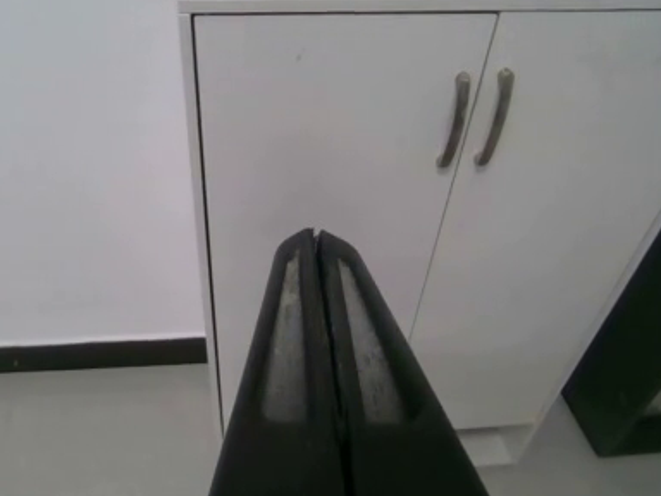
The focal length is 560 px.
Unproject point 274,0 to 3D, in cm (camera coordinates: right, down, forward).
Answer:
(-4.0, -17.0, 39.5)

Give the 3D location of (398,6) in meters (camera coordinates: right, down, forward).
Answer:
(0.047, -0.172, 0.418)

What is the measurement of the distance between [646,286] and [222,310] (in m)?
0.61

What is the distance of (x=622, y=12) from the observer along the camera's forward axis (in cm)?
46.1

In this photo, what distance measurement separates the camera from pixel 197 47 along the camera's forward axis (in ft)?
1.32

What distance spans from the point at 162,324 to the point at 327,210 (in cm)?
54.3

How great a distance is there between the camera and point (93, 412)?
922mm

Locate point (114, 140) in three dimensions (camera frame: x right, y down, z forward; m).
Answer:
(-0.285, -0.142, 0.725)

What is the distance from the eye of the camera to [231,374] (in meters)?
0.65

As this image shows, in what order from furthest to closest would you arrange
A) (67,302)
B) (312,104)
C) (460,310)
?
(67,302)
(460,310)
(312,104)

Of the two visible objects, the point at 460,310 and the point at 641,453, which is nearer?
the point at 460,310

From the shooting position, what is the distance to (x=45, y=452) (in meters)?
0.86

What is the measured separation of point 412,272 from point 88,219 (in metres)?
0.48

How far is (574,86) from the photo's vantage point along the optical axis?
19.50 inches

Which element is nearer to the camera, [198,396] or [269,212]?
[269,212]

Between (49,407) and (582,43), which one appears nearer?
(582,43)

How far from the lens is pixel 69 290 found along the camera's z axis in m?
0.87

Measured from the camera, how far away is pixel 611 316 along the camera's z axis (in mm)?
907

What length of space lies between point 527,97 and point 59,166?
57.9 centimetres

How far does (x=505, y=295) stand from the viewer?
65.5 centimetres

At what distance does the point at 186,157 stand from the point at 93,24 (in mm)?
200

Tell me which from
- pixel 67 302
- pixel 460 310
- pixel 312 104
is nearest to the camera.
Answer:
pixel 312 104

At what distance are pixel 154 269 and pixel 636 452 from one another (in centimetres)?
85.1
